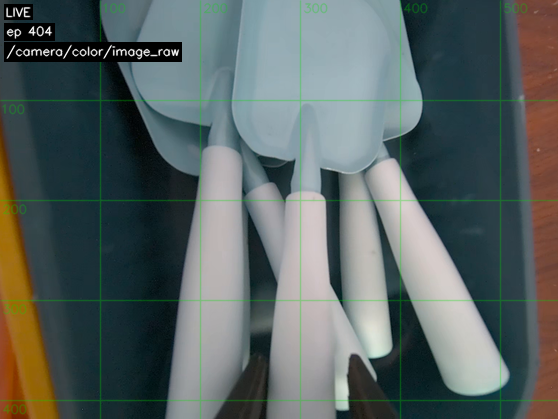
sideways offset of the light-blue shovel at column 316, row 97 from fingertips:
Right: 6 millimeters
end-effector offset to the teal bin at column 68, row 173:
Left: 70 millimeters / up: 65 millimeters / forward: 7 millimeters
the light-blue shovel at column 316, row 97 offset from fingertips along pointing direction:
64 millimeters
